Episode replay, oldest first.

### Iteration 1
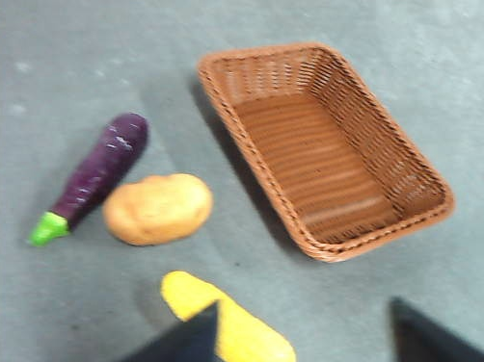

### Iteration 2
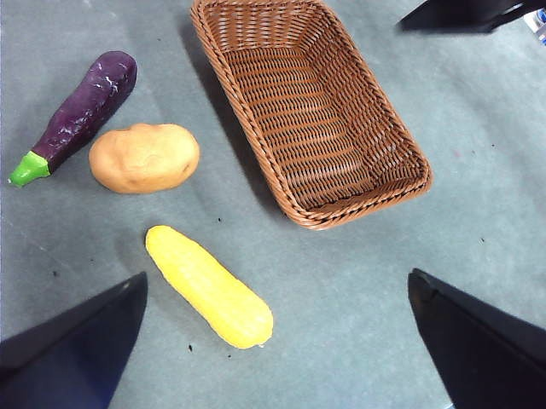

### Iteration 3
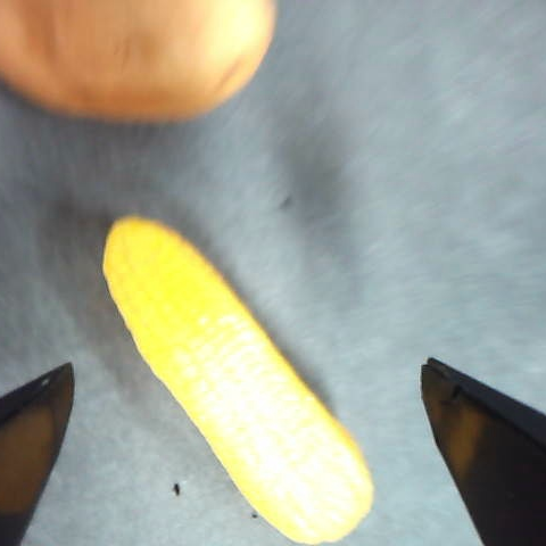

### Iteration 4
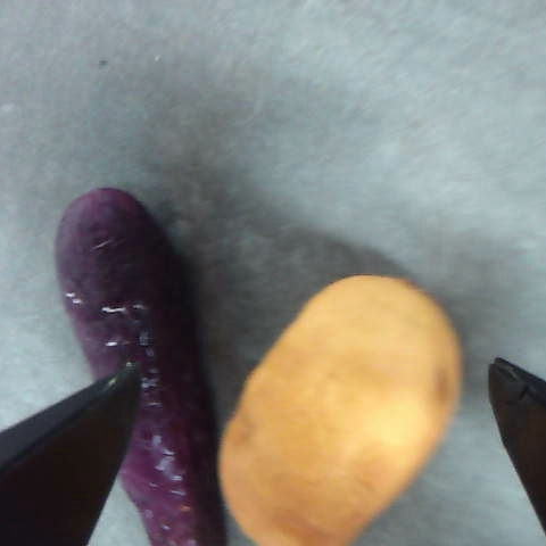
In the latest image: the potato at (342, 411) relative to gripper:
0.7 cm to the right, 1.6 cm down, 0.8 cm forward.
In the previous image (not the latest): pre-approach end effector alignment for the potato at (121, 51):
3.8 cm to the left, 8.0 cm up.
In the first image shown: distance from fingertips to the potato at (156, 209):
28.3 cm.
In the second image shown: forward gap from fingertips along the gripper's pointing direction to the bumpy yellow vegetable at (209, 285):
15.7 cm.
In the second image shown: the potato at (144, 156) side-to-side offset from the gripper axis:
11.5 cm to the left.
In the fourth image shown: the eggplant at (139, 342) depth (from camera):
19.4 cm.
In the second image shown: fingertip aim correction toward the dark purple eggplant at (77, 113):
18.1 cm to the left, 2.6 cm up.
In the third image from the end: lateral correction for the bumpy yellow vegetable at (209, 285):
5.7 cm to the left.
